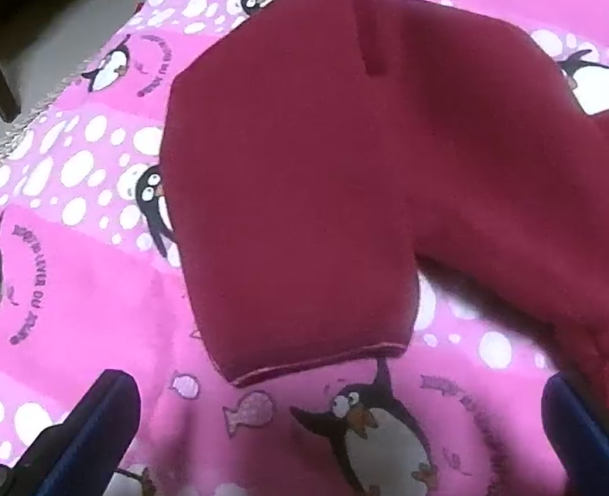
Taking pixel (x=536, y=476) as the reference, pixel (x=603, y=149) is farther away by 0.022 m.
From the camera, pixel (x=71, y=161) is more distant than pixel (x=306, y=151) by 0.034 m.
By my estimate, pixel (x=63, y=163) is 0.218 m from the camera.
